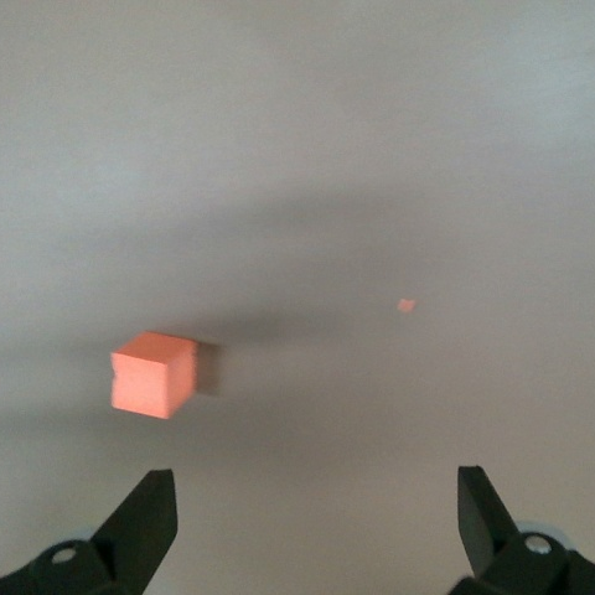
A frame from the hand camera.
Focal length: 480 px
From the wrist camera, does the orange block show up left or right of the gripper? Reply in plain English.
From the hand's current position, the orange block is to the left.
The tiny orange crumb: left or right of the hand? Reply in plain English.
To reach the tiny orange crumb, the hand has to go right.
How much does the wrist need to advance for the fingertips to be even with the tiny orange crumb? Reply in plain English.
For the fingertips to be even with the tiny orange crumb, the arm must advance 313 millimeters.
